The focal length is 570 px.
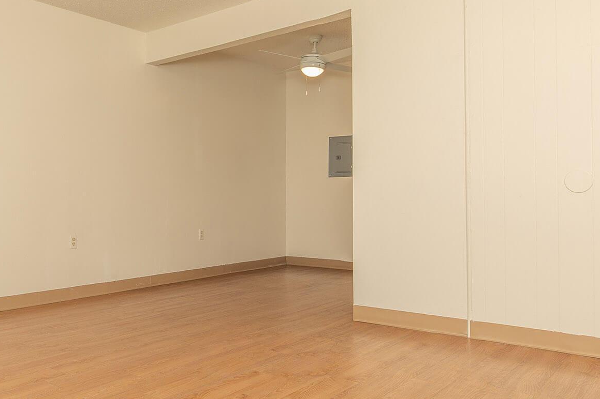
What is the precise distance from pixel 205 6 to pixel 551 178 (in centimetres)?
322

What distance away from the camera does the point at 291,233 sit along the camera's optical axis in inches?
324

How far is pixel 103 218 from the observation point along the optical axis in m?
5.49

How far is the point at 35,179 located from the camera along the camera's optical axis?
190 inches

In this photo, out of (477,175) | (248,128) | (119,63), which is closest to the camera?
(477,175)

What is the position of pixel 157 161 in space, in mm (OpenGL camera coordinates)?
(-1584, 422, -6140)

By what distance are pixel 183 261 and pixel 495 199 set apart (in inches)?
141

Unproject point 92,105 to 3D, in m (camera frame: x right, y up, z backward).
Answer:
(-2.05, 0.94, -5.37)

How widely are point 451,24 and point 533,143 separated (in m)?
0.98

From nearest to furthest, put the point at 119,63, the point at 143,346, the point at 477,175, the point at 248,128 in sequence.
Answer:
the point at 143,346
the point at 477,175
the point at 119,63
the point at 248,128

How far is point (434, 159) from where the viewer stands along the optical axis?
4.31 meters

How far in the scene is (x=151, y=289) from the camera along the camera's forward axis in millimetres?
5933

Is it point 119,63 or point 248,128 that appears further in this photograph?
point 248,128

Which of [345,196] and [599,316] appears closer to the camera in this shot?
[599,316]

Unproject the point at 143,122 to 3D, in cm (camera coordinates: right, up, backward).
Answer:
(-169, 83, -596)

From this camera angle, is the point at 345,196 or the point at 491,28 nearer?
the point at 491,28

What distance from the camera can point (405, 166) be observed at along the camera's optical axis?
174 inches

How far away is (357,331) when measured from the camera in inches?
165

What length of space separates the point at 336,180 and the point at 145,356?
197 inches

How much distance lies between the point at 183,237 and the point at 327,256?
227 centimetres

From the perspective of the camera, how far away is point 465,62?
4197 mm

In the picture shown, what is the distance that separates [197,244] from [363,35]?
10.6 ft

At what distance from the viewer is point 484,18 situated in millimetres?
4128
